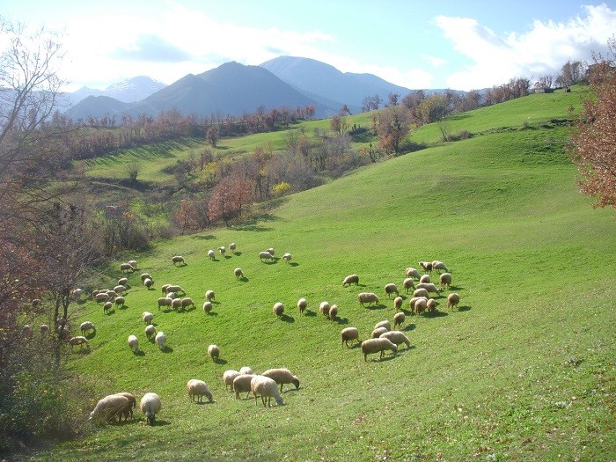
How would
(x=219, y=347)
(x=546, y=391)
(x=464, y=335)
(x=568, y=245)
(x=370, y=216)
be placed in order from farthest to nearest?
(x=370, y=216), (x=568, y=245), (x=219, y=347), (x=464, y=335), (x=546, y=391)

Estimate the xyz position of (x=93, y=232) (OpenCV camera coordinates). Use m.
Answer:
(-21.21, 0.17, 47.03)

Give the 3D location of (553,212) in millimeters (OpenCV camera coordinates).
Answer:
(32319, -2428, 62438)

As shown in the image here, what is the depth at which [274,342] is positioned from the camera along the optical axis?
31.6 metres

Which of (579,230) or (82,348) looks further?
(579,230)

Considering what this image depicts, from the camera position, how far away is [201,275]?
2119 inches

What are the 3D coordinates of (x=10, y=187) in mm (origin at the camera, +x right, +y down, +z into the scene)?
(-8962, -1297, 14297)

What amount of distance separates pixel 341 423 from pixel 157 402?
8746 millimetres

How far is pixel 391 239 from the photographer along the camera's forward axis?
58.0 meters

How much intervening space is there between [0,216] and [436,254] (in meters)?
40.3

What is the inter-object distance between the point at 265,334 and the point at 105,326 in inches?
640

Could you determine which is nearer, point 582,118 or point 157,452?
point 157,452

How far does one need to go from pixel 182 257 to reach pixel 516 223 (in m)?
42.5

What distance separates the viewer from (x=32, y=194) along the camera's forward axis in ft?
49.4

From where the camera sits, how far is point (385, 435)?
1332 centimetres

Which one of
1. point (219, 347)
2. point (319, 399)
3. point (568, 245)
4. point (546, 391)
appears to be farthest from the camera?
point (568, 245)

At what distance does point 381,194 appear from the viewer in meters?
79.2

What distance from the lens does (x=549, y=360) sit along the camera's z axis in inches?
670

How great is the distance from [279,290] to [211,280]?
37.4 feet

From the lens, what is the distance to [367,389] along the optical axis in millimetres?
20078

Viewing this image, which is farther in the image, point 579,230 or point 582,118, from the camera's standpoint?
point 579,230

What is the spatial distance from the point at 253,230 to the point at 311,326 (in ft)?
136

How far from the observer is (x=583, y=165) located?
79.9 feet
